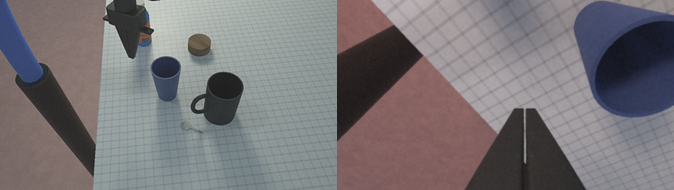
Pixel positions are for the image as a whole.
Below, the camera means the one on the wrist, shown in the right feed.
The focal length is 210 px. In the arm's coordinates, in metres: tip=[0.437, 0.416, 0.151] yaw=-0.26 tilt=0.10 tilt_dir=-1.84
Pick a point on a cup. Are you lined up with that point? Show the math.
Cup: pixel (639, 57)
Going straight down, the gripper lands at: (524, 43)
Error right in the picture: about 0.097 m
Error up in the picture: about 0.005 m (measured in the arm's xy plane; from this camera angle, the point appears below the landing spot)
Picture right, in the arm's axes = (cos(yaw), sin(yaw)) = (cos(-0.26), sin(-0.26)) = (0.966, -0.257)
Picture up, in the arm's axes = (-sin(yaw), cos(yaw)) = (0.257, 0.966)
Move = error right * picture right + error up * picture up = 0.097 * (0.966, -0.257) + 0.005 * (0.257, 0.966) = (0.095, -0.020) m
New position = tip + move = (0.437, 0.416) + (0.095, -0.020) = (0.532, 0.396) m
Distance to move = sqrt(0.095^2 + (-0.020)^2) = 0.097 m
Lined up (within 0.02 m)? 0.097 >= 0.02, so no
